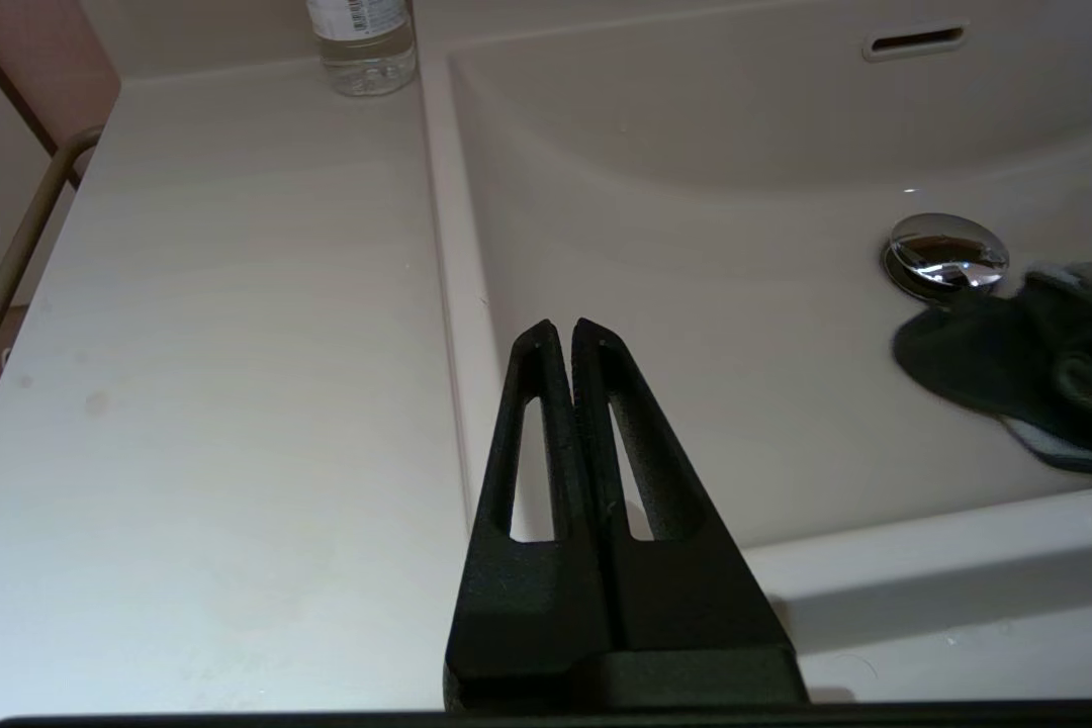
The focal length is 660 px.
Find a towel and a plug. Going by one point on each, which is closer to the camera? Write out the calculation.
Towel: pixel (1033, 364), depth ≈ 34.0 cm
Plug: pixel (947, 253), depth ≈ 40.6 cm
Compare the depths: 34.0 < 40.6
Closer: towel
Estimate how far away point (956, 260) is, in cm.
40.2
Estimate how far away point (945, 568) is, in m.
0.19
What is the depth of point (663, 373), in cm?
35.9
